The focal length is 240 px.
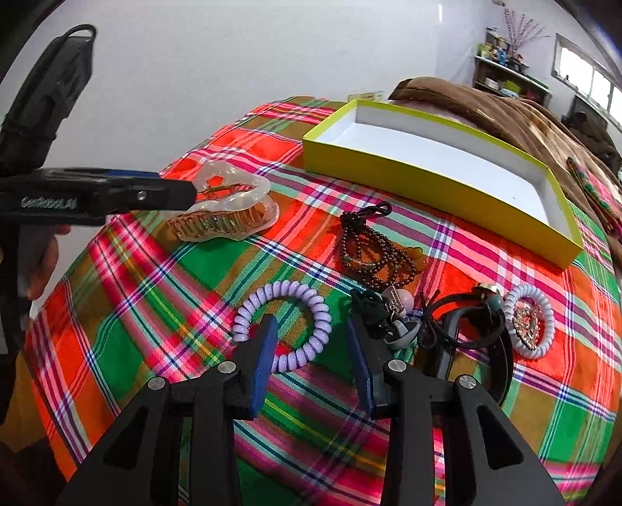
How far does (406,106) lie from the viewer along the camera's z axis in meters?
0.401

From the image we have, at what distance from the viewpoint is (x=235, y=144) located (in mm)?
254

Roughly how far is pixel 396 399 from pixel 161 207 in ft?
0.473

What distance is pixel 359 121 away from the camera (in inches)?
11.00

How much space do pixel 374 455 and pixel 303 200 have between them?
0.177m

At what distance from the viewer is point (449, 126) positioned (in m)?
0.225

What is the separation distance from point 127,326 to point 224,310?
0.076 metres

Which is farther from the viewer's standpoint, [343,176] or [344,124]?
[344,124]

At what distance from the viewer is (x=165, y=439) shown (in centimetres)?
4.3

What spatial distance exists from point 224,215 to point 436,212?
0.159m

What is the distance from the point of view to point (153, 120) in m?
0.586

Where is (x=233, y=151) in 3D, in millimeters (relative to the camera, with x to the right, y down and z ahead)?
(-86, -124, 241)

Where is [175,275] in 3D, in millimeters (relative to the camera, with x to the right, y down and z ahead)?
(-97, 10, 155)

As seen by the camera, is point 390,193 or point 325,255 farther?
point 390,193

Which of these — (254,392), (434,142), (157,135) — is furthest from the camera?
(157,135)

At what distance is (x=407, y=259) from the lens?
0.141 metres

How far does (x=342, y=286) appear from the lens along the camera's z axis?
14.1cm

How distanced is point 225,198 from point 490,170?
280 mm

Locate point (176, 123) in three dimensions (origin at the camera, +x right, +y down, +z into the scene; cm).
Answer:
(-47.0, -49.0, 64.9)

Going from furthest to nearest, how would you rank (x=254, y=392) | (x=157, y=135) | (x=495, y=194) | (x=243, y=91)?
(x=243, y=91) > (x=157, y=135) > (x=495, y=194) > (x=254, y=392)

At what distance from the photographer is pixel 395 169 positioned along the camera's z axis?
0.542 feet

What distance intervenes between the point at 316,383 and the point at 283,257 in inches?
3.26

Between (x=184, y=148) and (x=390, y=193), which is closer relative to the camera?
(x=390, y=193)
